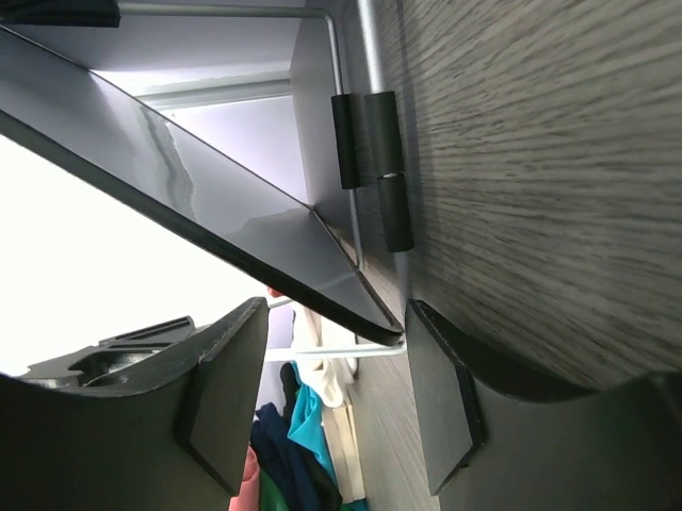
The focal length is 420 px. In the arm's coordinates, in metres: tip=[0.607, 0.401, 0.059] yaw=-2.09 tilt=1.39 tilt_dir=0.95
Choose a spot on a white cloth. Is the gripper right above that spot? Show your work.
White cloth: pixel (327, 377)
Spot straight below the gripper: (345, 303)
Gap right in the picture ≈ -0.103 m
Gap up in the picture ≈ -0.235 m
Picture right, in the arm's axes = (cos(yaw), sin(yaw)) = (cos(-2.09), sin(-2.09)) = (-0.496, -0.868)
Picture up, in the arm's axes = (-sin(yaw), cos(yaw)) = (0.868, -0.496)
Move = gap right × picture right + gap up × picture up = -0.103 × (-0.496, -0.868) + (-0.235) × (0.868, -0.496) = (-0.153, 0.206) m
New position = tip + move = (0.607, 0.401) + (-0.153, 0.206) = (0.454, 0.607) m
Length of the move = √((-0.153)² + 0.206²) = 0.257 m
Lined up (within 0.02 m)? 0.257 ≥ 0.02, so no
